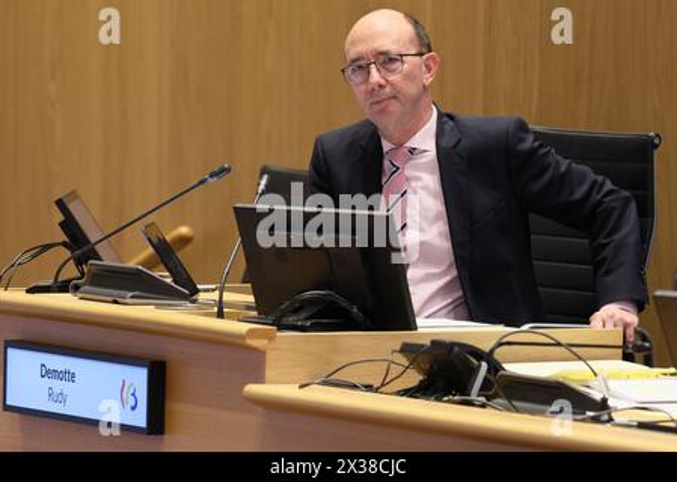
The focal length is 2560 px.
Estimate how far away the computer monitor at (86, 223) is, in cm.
626.7
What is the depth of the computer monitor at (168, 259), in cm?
601.1
